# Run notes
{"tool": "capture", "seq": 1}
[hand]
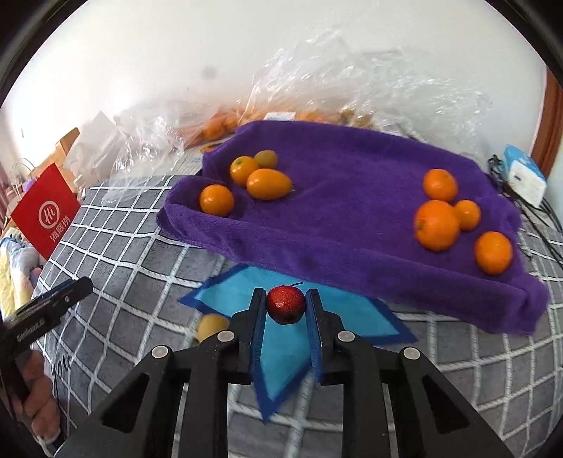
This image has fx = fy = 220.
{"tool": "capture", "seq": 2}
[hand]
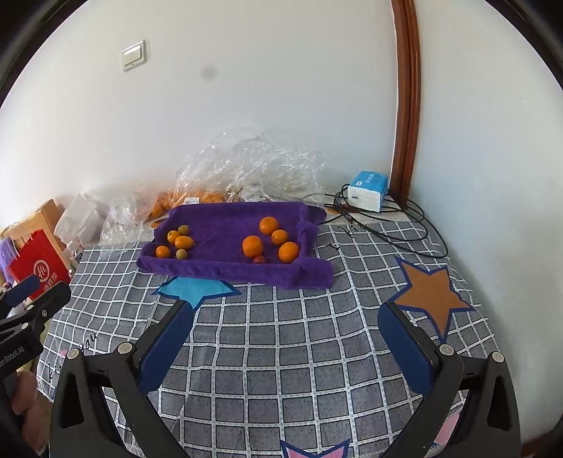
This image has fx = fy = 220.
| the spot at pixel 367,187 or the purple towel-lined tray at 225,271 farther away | the spot at pixel 367,187 |
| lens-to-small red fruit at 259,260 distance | 379mm |
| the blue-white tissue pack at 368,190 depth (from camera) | 496mm |
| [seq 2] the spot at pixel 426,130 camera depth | 455mm |
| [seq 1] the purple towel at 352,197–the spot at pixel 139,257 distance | 217mm |
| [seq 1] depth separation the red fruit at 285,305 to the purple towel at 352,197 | 98mm |
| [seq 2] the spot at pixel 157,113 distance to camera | 482mm |
